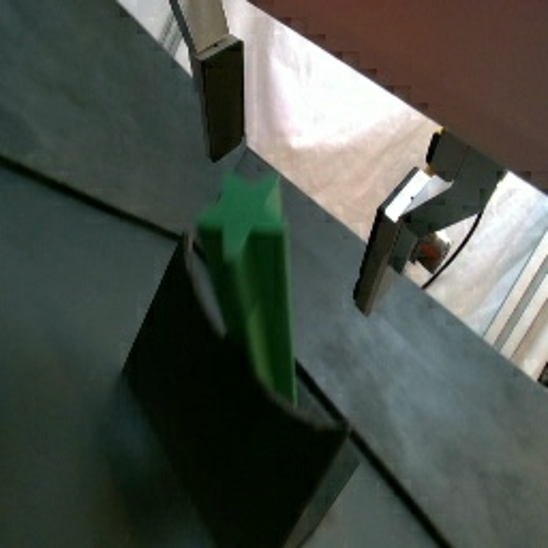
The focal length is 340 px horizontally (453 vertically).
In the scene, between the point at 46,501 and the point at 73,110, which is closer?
the point at 46,501

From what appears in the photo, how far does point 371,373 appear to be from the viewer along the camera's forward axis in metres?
0.385

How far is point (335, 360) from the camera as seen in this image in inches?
15.48

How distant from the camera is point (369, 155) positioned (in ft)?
1.986

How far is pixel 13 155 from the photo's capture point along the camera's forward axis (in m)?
0.300

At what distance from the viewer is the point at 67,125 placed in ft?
1.130

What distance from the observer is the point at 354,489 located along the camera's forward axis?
27.8 centimetres

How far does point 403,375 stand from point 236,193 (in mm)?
325

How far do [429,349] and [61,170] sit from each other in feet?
1.431

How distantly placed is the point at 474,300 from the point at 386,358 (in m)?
0.216

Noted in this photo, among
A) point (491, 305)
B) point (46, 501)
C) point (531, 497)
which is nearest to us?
point (46, 501)

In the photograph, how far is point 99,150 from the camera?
1.227 feet

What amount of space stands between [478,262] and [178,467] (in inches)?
20.25

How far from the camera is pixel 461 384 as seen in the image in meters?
0.381

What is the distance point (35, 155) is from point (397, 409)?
0.414 m

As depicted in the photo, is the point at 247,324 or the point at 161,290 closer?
the point at 247,324

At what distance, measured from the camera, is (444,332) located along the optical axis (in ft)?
1.377

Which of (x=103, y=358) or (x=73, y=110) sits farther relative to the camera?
(x=73, y=110)

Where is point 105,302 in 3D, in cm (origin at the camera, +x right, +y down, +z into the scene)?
(-11.9, 1.5, 24.5)

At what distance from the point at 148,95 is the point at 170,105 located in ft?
0.122

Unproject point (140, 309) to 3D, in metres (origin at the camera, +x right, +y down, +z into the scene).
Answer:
(-0.103, 0.020, 0.271)

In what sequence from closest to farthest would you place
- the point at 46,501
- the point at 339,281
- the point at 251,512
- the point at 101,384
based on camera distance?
the point at 46,501
the point at 251,512
the point at 101,384
the point at 339,281

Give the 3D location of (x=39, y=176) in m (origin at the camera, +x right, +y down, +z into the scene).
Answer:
(-0.219, -0.072, 0.319)
